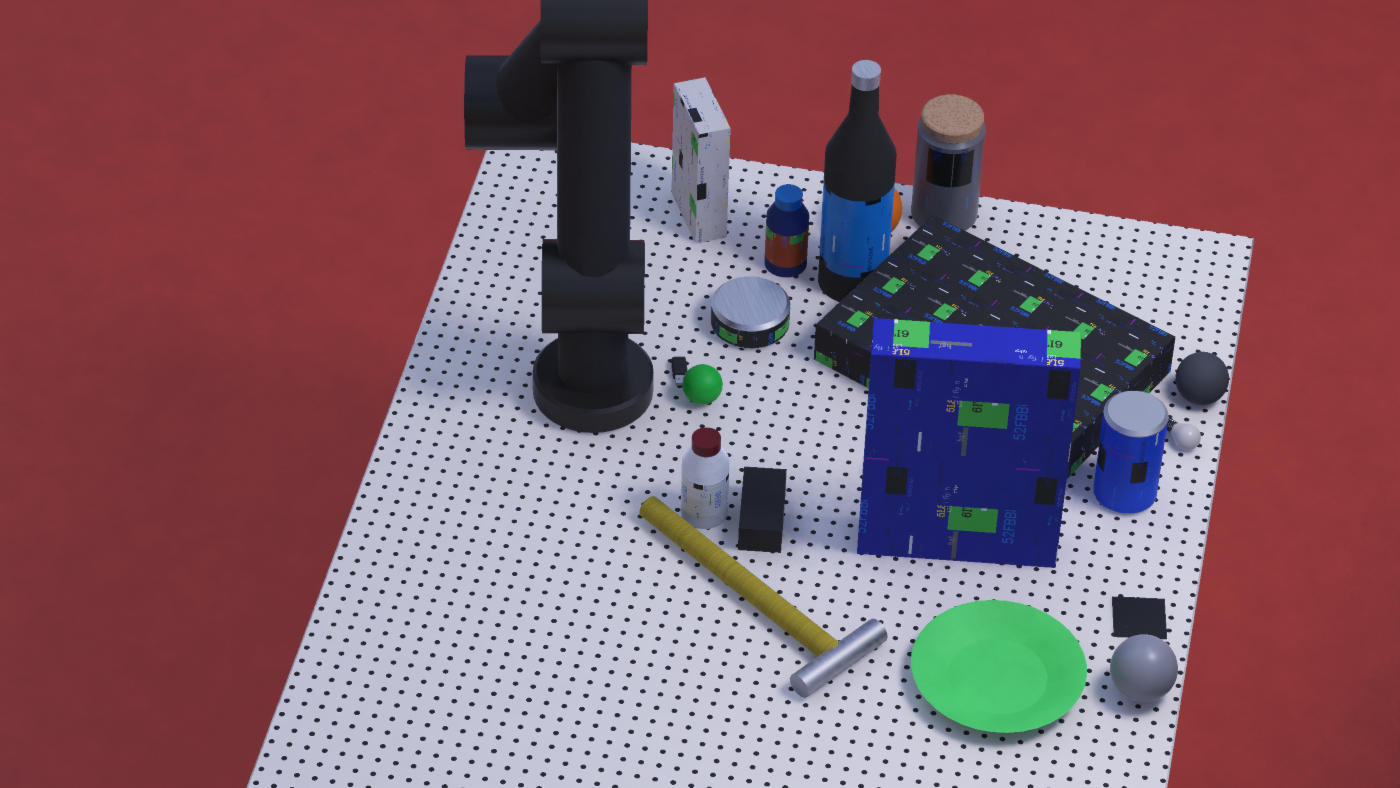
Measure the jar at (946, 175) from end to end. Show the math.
Real span ≈ 14.0 cm
Edges: (943, 219), (954, 95)
Apparent span = √((954 − 943)² + (219 − 95)²) = 124 px
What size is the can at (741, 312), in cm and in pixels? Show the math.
Real span ≈ 8.4 cm
Edges: (711, 312), (789, 312)
Apparent span = 789 − 711 = 78 px
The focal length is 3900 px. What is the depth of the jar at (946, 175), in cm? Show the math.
Depth = focal length × real span / apparent span = 3900 × 14.0 / 124 = 440.3 cm
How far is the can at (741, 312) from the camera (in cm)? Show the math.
Depth = focal length × real span / apparent span = 3900 × 8.4 / 78 = 420.0 cm
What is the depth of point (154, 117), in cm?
545.1
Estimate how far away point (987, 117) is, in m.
5.488
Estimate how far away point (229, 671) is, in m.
4.728
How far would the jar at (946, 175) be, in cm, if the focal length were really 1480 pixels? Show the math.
Depth = focal length × real span / apparent span = 1480 × 14.0 / 124 = 167.1 cm
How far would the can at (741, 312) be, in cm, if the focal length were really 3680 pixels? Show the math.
Depth = focal length × real span / apparent span = 3680 × 8.4 / 78 = 396.3 cm
